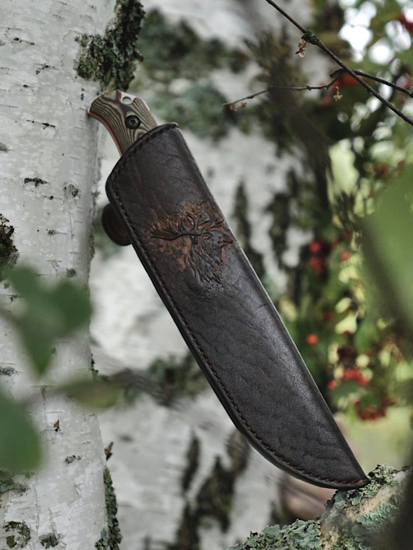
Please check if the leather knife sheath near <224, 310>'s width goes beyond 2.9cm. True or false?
True.

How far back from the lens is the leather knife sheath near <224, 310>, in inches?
18in.

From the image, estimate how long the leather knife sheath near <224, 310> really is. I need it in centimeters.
22cm.

